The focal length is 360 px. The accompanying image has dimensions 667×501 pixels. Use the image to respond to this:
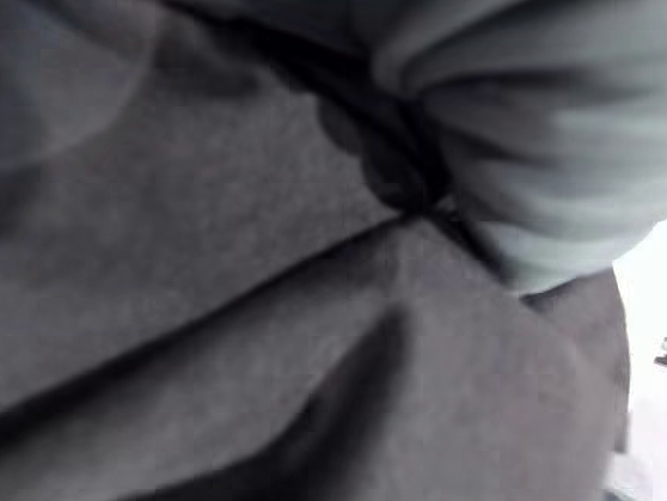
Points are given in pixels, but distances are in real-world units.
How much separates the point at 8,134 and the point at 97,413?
0.056 meters

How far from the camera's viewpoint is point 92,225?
7.4 cm

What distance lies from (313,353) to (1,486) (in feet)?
0.166

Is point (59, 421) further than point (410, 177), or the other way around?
point (410, 177)

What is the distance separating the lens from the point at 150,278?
2.87 inches

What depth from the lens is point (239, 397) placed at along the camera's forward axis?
68 mm

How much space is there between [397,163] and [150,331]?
2.49 inches

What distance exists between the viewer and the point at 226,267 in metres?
0.076

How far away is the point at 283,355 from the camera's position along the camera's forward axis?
2.76 inches

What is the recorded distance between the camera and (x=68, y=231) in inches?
2.87

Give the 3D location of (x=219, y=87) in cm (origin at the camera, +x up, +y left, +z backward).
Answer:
(3.7, 2.6, -8.5)

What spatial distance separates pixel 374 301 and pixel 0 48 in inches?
3.60

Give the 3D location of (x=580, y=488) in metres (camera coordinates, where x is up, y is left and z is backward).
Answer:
(-0.050, -0.052, -0.073)

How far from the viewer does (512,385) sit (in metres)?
0.075

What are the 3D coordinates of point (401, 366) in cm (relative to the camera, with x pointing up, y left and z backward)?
(-2.2, -1.3, -6.9)

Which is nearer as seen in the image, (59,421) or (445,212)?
(59,421)

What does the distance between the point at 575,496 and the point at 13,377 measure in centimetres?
10.9

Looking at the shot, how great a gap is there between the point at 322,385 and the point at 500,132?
0.191ft

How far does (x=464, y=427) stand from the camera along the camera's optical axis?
6.9cm

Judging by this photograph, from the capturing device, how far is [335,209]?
0.266 feet
